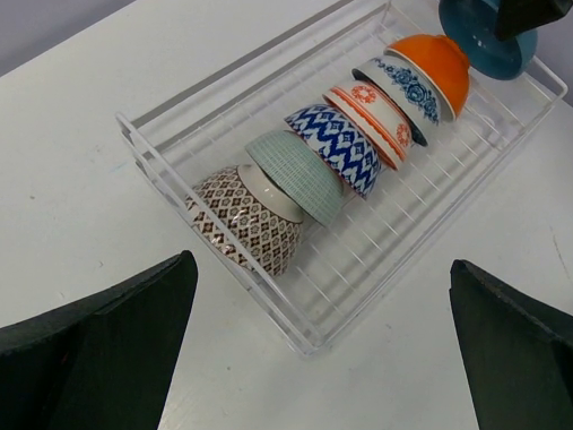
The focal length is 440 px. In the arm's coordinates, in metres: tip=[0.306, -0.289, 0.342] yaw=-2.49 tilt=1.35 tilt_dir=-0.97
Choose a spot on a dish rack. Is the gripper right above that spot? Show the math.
Dish rack: at (347, 263)
Spot straight below the gripper: (266, 375)
Offset right in the image ≈ 0.081 m
Offset up in the image ≈ 0.123 m
Image right, in the arm's axes = (cos(yaw), sin(yaw)) = (cos(-2.49), sin(-2.49)) = (-0.795, -0.606)
Image up, in the arm's axes = (-sin(yaw), cos(yaw)) = (0.606, -0.795)
Move = offset right × image right + offset up × image up = 0.081 × (-0.795, -0.606) + 0.123 × (0.606, -0.795) = (0.010, -0.147) m
Goal = tip + move = (0.306, -0.289) + (0.010, -0.147) = (0.316, -0.436) m
Length of the move = √(0.010² + (-0.147)²) = 0.147 m
Lined up (within 0.02 m)? 0.147 ≥ 0.02, so no
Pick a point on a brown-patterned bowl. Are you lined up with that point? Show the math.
Brown-patterned bowl: at (265, 222)
Spot straight below the gripper: (266, 375)
Offset right in the image ≈ -0.017 m
Offset up in the image ≈ 0.105 m
Image right, in the arm's axes = (cos(yaw), sin(yaw)) = (cos(-2.49), sin(-2.49)) = (-0.795, -0.606)
Image up, in the arm's axes = (-sin(yaw), cos(yaw)) = (0.606, -0.795)
Move = offset right × image right + offset up × image up = -0.017 × (-0.795, -0.606) + 0.105 × (0.606, -0.795) = (0.077, -0.073) m
Goal = tip + move = (0.306, -0.289) + (0.077, -0.073) = (0.383, -0.362) m
Length of the move = √(0.077² + (-0.073)²) = 0.106 m
Lined up (within 0.02 m)? 0.106 ≥ 0.02, so no
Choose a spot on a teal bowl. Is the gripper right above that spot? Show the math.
Teal bowl: at (285, 157)
Spot straight below the gripper: (266, 375)
Offset right in the image ≈ -0.005 m (measured parallel to the ground, though from here the point appears right of the landing spot)
Offset up in the image ≈ 0.163 m
Image right, in the arm's axes = (cos(yaw), sin(yaw)) = (cos(-2.49), sin(-2.49)) = (-0.795, -0.606)
Image up, in the arm's axes = (-sin(yaw), cos(yaw)) = (0.606, -0.795)
Move = offset right × image right + offset up × image up = -0.005 × (-0.795, -0.606) + 0.163 × (0.606, -0.795) = (0.103, -0.127) m
Goal = tip + move = (0.306, -0.289) + (0.103, -0.127) = (0.409, -0.416) m
Length of the move = √(0.103² + (-0.127)²) = 0.164 m
Lined up (within 0.02 m)? 0.164 ≥ 0.02, so no
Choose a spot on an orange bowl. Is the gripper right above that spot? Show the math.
Orange bowl: at (437, 56)
Spot straight below the gripper: (266, 375)
Offset right in the image ≈ 0.147 m
Offset up in the image ≈ 0.312 m
Image right, in the arm's axes = (cos(yaw), sin(yaw)) = (cos(-2.49), sin(-2.49)) = (-0.795, -0.606)
Image up, in the arm's axes = (-sin(yaw), cos(yaw)) = (0.606, -0.795)
Move = offset right × image right + offset up × image up = 0.147 × (-0.795, -0.606) + 0.312 × (0.606, -0.795) = (0.072, -0.337) m
Goal = tip + move = (0.306, -0.289) + (0.072, -0.337) = (0.378, -0.626) m
Length of the move = √(0.072² + (-0.337)²) = 0.345 m
Lined up (within 0.02 m)? 0.345 ≥ 0.02, so no
